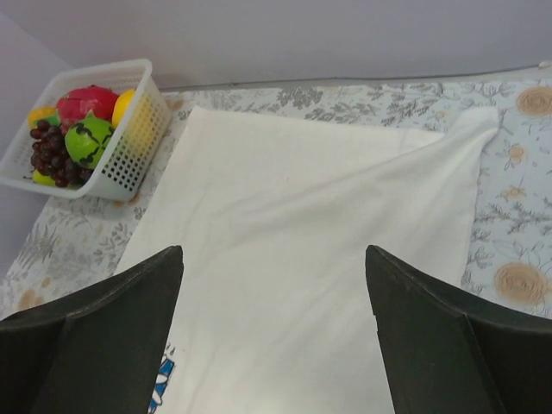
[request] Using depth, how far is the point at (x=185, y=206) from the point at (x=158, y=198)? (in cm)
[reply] 6.9
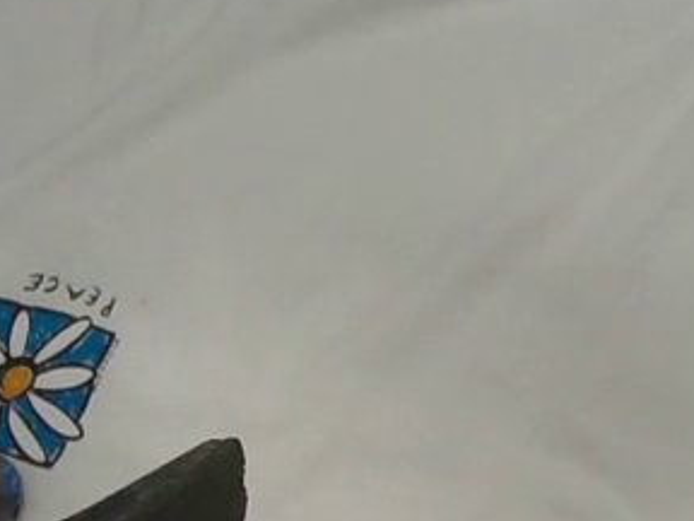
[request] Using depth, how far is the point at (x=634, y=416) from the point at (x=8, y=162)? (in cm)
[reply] 33.8
